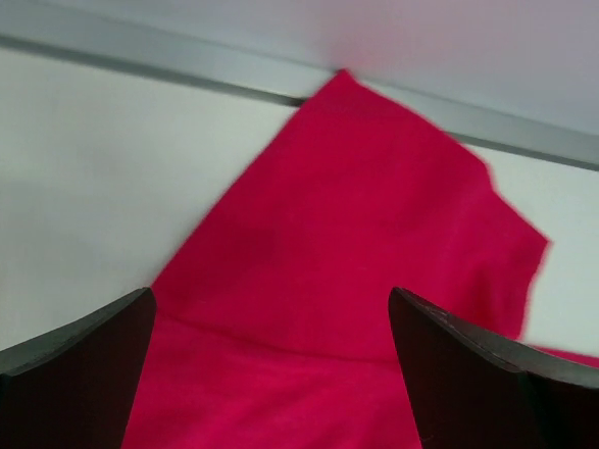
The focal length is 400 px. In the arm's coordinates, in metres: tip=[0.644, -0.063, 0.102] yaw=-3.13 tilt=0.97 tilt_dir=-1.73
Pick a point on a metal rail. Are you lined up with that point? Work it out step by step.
Metal rail: at (150, 71)
Where the gripper would land if lowered vertically: (239, 290)
Offset right in the picture ≈ -0.051 m
Offset up in the picture ≈ 0.122 m
Picture right, in the arm's axes = (cos(yaw), sin(yaw)) = (cos(-3.13), sin(-3.13)) = (-1.000, -0.012)
Picture up, in the arm's axes = (-sin(yaw), cos(yaw)) = (0.012, -1.000)
Move = offset right × picture right + offset up × picture up = -0.051 × (-1.000, -0.012) + 0.122 × (0.012, -1.000) = (0.052, -0.121) m
Goal = tip + move = (0.644, -0.063) + (0.052, -0.121) = (0.696, -0.184) m
Length of the move = √(0.052² + (-0.121)²) = 0.132 m
Lined up (within 0.02 m)? 0.132 ≥ 0.02, so no
